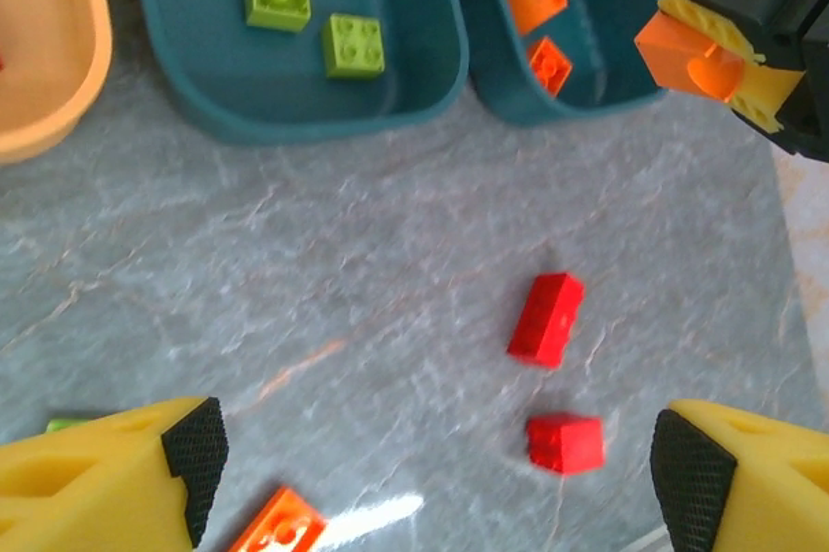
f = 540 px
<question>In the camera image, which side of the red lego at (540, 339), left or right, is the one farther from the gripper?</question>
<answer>right</answer>
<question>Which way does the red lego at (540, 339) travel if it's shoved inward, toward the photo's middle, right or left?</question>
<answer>left</answer>
